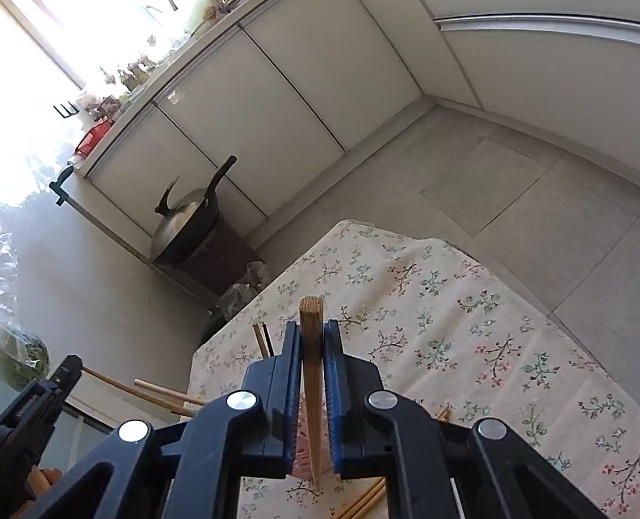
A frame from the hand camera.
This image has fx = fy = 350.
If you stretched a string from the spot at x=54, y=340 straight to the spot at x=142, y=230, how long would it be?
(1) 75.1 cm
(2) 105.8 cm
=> 1
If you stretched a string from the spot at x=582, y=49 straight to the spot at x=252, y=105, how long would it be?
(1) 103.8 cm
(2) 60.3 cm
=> 1
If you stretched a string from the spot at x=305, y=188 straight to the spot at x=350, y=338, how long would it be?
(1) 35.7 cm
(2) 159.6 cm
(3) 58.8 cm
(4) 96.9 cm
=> 4
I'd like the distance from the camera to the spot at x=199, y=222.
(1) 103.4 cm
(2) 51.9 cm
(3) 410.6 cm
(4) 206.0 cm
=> 1
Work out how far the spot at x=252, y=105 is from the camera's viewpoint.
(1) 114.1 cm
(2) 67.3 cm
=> 1
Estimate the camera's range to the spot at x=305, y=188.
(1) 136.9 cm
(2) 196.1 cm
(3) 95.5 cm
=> 1
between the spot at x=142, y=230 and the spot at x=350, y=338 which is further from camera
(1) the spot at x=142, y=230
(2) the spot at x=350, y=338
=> 1
